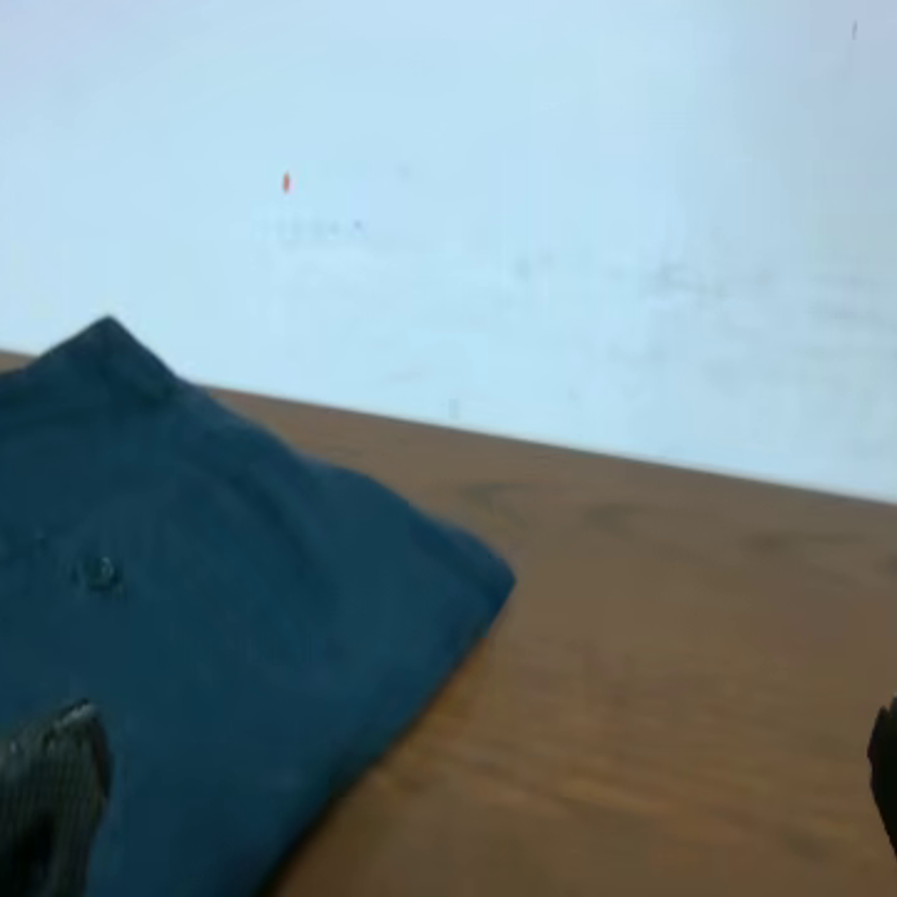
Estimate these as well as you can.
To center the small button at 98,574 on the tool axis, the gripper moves 141 mm left and 95 mm down.
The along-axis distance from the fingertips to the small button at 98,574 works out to 169 mm.
